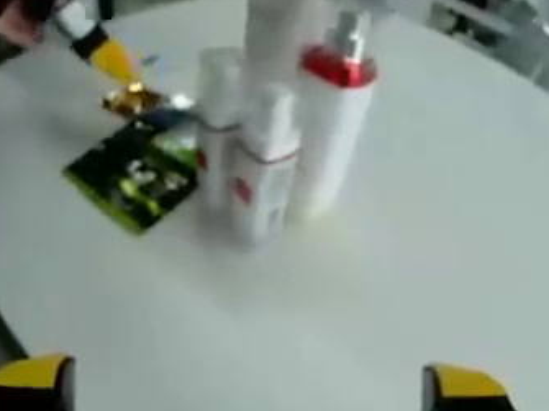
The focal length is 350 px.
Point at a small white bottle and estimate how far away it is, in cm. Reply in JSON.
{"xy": [269, 140], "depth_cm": 17.9}
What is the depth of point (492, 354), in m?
0.187
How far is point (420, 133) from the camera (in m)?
0.377
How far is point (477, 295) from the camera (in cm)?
22.2
